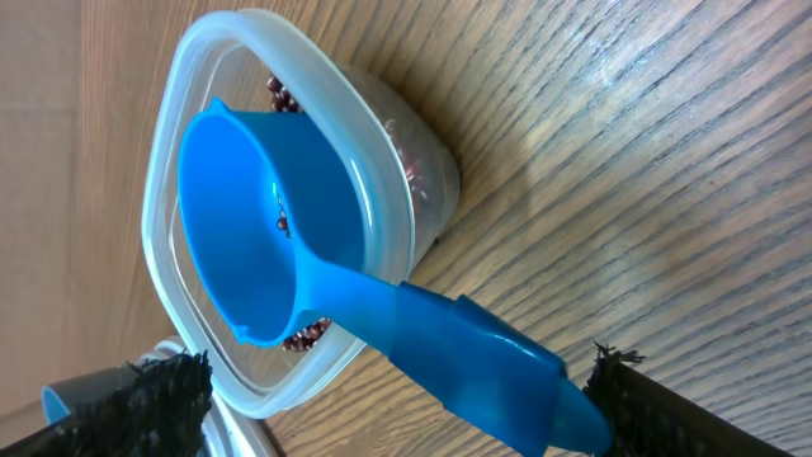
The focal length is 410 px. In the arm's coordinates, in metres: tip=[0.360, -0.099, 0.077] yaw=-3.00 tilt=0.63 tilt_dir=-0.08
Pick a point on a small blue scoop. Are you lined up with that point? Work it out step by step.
Small blue scoop: at (232, 183)
Spot straight below the gripper: (531, 262)
Error right in the image: about -0.112 m
Error up in the image: about 0.026 m
Image right, in the arm's axes = (cos(yaw), sin(yaw)) = (cos(-3.00), sin(-3.00)) = (-0.990, -0.141)
Image up, in the arm's axes = (-sin(yaw), cos(yaw)) = (0.141, -0.990)
Move = error right * image right + error up * image up = -0.112 * (-0.990, -0.141) + 0.026 * (0.141, -0.990) = (0.115, -0.010) m
Target = tip + move = (0.360, -0.099) + (0.115, -0.010) = (0.475, -0.109) m
Length of the move = sqrt(0.115^2 + (-0.010)^2) = 0.115 m
Lined up (within 0.02 m)? 0.115 >= 0.02, so no
